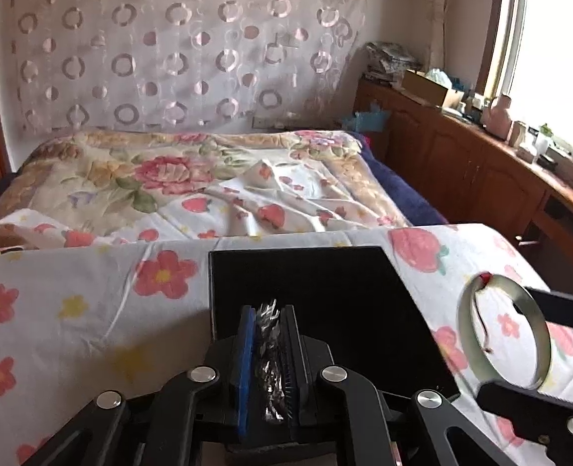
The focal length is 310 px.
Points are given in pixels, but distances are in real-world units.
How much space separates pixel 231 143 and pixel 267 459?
3.827 ft

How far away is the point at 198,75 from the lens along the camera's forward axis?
1649 mm

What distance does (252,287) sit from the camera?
204 millimetres

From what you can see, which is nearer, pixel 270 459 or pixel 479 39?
pixel 270 459

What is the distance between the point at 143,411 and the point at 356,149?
4.221 feet

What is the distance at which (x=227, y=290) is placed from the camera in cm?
20.0

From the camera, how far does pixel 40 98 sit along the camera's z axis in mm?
1302

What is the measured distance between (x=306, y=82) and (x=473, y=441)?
83.00 inches

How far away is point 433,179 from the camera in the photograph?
1.53 meters

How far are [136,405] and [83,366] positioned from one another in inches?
5.80

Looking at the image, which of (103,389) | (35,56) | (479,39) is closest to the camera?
(103,389)

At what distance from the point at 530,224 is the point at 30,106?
2762 mm

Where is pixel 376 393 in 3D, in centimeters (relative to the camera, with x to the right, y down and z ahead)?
(2.4, 4.1, 6.9)

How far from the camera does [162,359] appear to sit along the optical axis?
7.25 inches

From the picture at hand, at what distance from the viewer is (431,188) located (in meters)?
1.56

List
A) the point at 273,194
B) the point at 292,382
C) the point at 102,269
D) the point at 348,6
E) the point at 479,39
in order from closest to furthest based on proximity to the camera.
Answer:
the point at 292,382 < the point at 102,269 < the point at 273,194 < the point at 479,39 < the point at 348,6

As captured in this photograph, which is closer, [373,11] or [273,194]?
[273,194]

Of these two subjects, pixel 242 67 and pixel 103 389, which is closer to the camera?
pixel 103 389

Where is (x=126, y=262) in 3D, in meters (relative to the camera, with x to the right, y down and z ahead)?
(-0.142, 0.026, 0.246)

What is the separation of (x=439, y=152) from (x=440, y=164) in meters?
0.07

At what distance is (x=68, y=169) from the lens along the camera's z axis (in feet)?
2.64

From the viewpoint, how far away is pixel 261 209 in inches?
30.76

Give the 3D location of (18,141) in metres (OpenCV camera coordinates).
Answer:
(-1.740, -0.619, 1.366)
